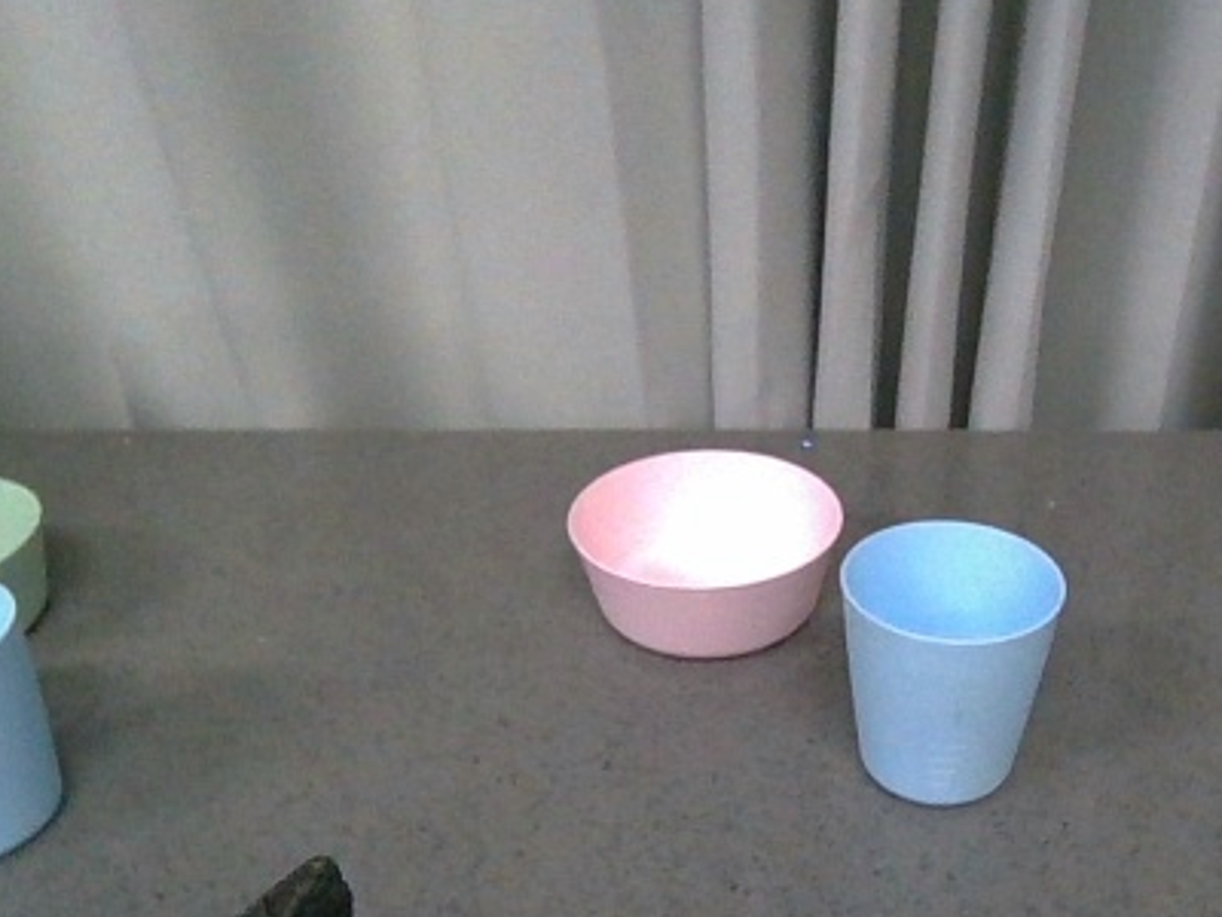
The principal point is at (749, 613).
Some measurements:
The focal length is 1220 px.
Q: With axes x right, y down, z forward, give the vector in cm that goes from the camera to the cup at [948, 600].
A: 7.5, -0.5, 46.0
